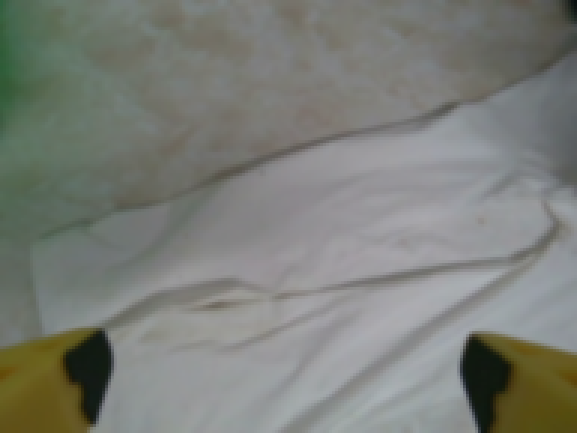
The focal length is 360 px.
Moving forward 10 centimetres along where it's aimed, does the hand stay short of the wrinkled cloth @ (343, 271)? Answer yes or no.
yes
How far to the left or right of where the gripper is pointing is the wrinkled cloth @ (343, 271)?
The left-right offset of the wrinkled cloth @ (343, 271) with respect to the end effector is 5.0 centimetres to the right.
